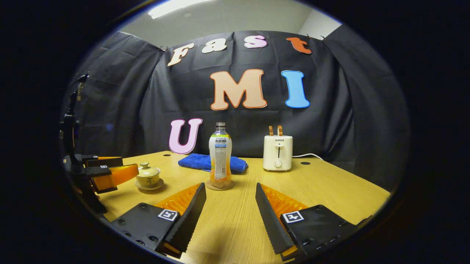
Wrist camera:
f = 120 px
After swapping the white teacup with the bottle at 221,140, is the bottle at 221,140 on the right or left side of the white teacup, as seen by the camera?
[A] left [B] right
[A] left
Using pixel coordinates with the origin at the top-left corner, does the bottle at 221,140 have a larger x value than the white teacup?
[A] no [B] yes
[B] yes
